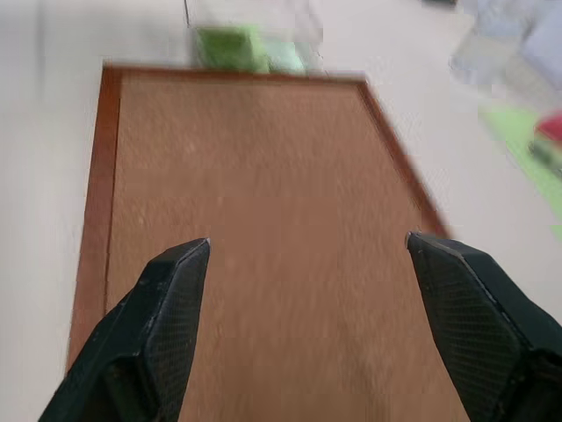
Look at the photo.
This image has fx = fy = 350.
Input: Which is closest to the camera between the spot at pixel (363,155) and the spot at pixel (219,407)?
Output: The spot at pixel (219,407).
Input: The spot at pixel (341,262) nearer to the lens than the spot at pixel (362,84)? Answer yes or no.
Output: Yes.
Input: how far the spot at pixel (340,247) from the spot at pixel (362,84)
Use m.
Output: 0.229 m.
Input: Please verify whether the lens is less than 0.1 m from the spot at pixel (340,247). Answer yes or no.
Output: No.
